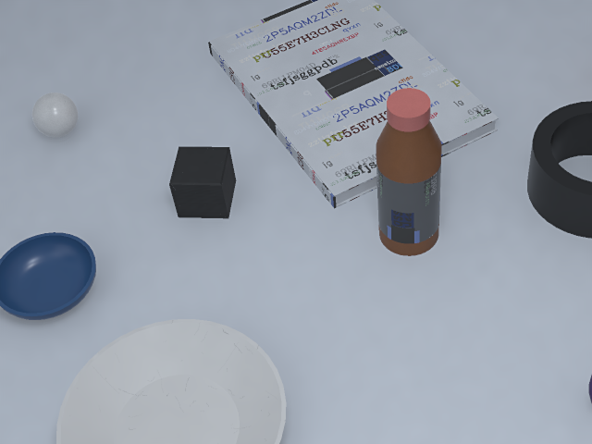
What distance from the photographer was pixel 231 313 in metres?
0.741

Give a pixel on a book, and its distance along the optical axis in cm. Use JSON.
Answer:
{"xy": [342, 88], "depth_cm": 87.2}

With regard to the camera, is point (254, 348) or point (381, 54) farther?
point (381, 54)

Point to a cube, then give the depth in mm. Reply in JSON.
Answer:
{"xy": [203, 182], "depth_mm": 774}

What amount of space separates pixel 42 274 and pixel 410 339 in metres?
0.294

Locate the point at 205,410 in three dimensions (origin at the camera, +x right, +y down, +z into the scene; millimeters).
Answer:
(-63, 131, 684)

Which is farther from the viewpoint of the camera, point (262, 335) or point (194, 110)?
point (194, 110)

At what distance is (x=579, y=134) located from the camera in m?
0.795

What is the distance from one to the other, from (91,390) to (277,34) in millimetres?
402

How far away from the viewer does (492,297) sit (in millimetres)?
729

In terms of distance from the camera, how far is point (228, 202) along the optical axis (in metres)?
0.801

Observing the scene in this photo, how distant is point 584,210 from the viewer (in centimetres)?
73.6

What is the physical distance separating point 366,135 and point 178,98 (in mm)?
188

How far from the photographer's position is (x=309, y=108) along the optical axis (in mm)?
858

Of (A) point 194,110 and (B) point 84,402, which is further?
(A) point 194,110

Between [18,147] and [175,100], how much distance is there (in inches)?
5.78

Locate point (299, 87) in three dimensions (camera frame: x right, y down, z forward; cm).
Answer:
(0.3, -12.0, 87.8)

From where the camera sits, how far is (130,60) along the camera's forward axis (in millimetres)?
947

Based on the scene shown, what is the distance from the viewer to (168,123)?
34.80 inches
